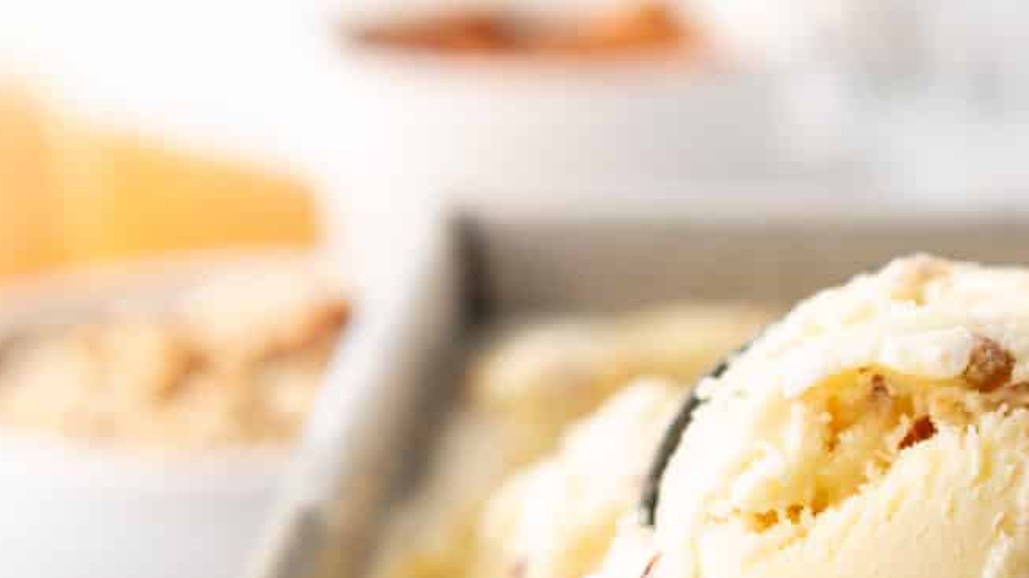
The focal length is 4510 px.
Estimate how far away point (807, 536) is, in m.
0.330
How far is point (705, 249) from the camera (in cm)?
47.4
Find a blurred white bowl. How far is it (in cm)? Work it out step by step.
Pixel: (531, 137)
Endpoints: (328, 154), (785, 113)
Size in the image = √((785 - 328)² + (154 - 113)²) = 459 px
True size ≈ 5.9 cm
Depth = focal length · true size / size in the image = 4510 · 5.9 / 459 = 58.0 cm
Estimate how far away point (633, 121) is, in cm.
57.9
